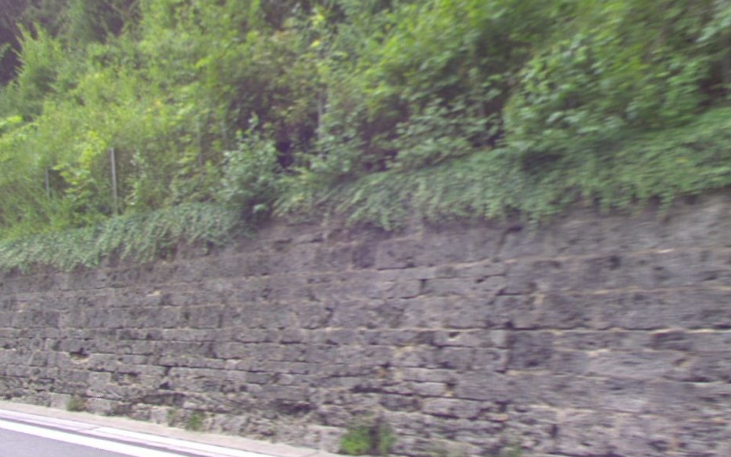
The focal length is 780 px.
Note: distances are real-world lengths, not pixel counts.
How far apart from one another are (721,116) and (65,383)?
10.2m

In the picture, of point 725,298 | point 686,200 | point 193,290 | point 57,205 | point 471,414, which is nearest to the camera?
point 725,298

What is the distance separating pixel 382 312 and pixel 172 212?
4588 millimetres

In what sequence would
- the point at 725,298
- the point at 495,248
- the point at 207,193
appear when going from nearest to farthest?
1. the point at 725,298
2. the point at 495,248
3. the point at 207,193

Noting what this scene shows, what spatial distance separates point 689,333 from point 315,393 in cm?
410

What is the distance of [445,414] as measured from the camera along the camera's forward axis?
22.9 ft

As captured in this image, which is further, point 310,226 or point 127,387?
point 127,387

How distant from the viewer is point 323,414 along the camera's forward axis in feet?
27.0

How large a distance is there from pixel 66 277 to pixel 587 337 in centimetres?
995

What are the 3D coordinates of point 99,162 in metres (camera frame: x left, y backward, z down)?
(4.71, -14.34, -1.11)

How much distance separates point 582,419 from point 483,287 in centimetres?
160

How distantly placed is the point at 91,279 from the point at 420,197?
271 inches

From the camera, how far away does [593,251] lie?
650 cm

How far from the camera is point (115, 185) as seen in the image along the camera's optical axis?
13.8m

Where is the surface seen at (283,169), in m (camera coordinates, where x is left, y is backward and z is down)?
(1.01, -9.95, -0.71)

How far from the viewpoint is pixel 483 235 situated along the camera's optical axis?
7.41 metres

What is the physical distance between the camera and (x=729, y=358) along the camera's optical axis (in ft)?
17.7

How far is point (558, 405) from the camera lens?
20.6 feet

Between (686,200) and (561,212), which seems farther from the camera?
(561,212)

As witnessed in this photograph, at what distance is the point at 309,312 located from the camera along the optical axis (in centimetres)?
882

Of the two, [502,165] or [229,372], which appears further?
[229,372]

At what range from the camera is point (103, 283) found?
41.0ft

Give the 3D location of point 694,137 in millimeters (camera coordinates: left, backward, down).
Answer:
(-2626, -6166, -704)
